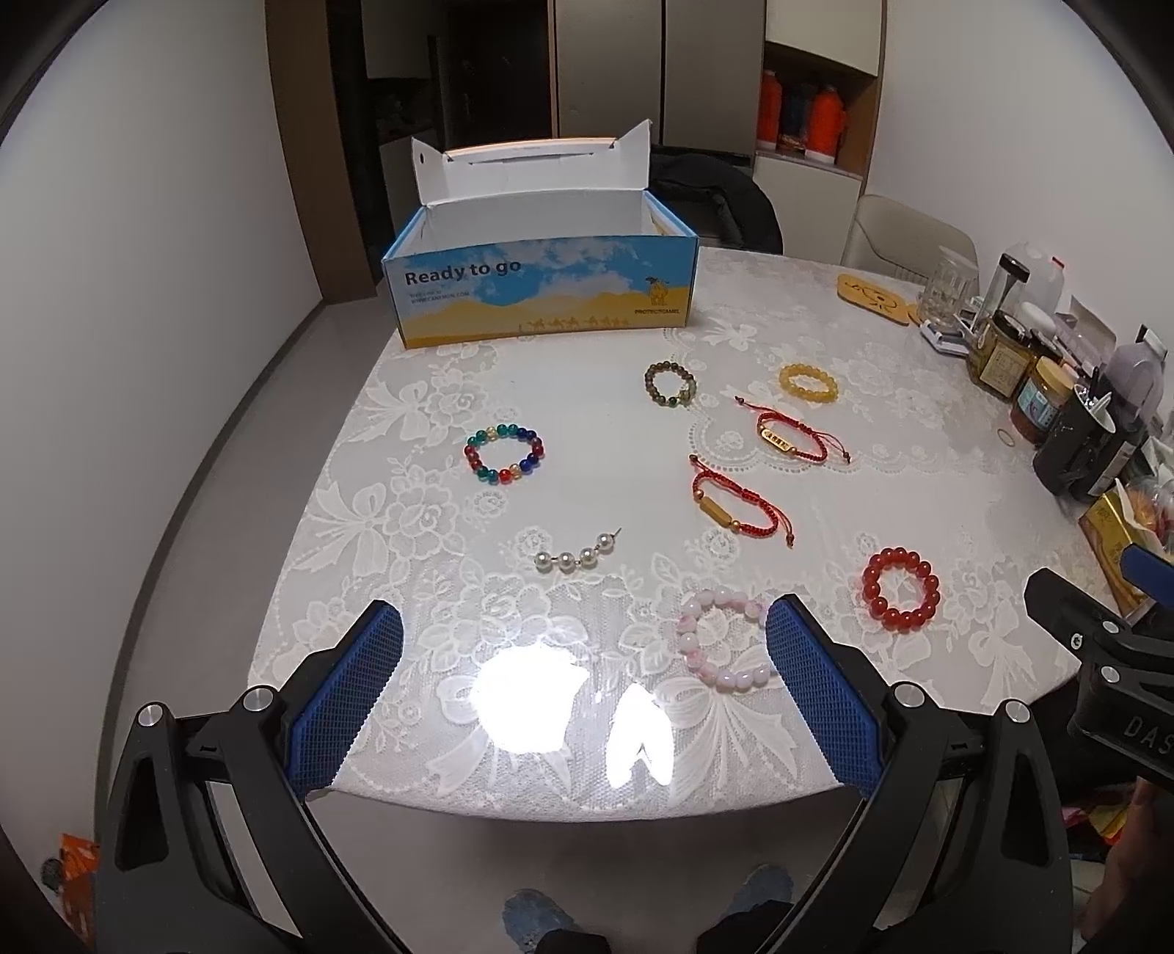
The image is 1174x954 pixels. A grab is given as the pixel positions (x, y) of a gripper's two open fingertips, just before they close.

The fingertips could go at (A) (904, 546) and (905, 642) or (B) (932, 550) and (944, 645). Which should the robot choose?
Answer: A

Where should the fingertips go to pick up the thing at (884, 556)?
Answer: [[866, 548], [931, 633]]

